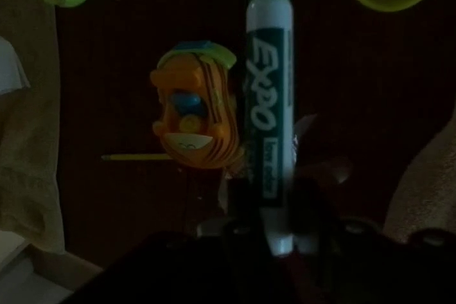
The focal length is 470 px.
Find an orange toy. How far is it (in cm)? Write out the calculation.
Location: (196, 130)
Opposite edges: (190, 42), (200, 168)
Span in the image = √((200 - 190)² + (168 - 42)²) = 126 px
Actual span ≈ 11.2 cm
Distance = focal length × actual span / span in the image = 470 × 11.2 / 126 = 41.8 cm
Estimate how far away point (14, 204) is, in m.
0.664
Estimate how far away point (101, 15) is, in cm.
47.0
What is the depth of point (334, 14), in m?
0.372
